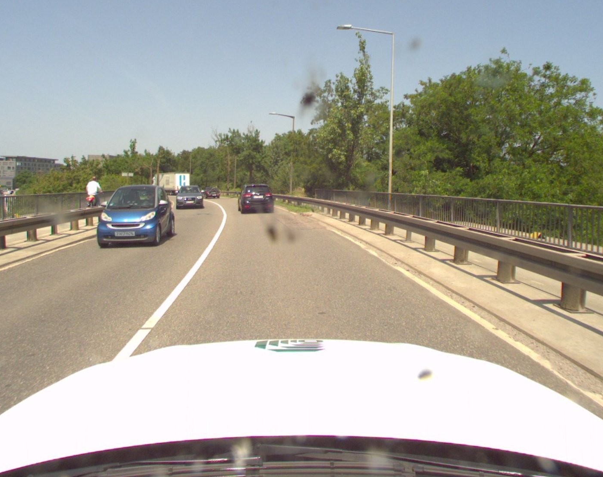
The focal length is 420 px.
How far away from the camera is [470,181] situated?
1889 centimetres

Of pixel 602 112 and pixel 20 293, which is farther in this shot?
pixel 602 112

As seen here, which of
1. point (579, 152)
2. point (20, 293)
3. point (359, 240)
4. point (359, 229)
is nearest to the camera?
point (20, 293)

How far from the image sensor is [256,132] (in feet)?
151

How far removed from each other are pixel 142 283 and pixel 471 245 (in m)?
4.99

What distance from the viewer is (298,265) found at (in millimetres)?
7716

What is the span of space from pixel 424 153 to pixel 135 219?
14497 millimetres

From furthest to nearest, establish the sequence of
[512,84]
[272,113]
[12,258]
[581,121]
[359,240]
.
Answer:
[272,113] → [581,121] → [512,84] → [359,240] → [12,258]

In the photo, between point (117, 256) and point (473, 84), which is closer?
point (117, 256)

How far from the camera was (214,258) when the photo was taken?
28.2ft

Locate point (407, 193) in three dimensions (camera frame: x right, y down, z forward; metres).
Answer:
(4.67, -2.04, 18.78)

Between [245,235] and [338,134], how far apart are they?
17.4 m

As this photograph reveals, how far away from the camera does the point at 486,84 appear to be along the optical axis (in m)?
19.5

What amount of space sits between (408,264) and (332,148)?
2087 centimetres

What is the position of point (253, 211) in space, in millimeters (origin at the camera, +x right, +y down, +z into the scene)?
(-2696, -1509, 23474)

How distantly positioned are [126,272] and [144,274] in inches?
16.7

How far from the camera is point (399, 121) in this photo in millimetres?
31922

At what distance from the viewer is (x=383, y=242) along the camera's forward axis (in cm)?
1017

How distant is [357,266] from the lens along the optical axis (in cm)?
777

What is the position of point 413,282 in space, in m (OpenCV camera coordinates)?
(1.65, 0.62, 6.48)

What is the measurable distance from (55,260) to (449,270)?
7776 mm

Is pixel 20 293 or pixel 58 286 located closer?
pixel 20 293

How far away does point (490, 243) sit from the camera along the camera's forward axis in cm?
607
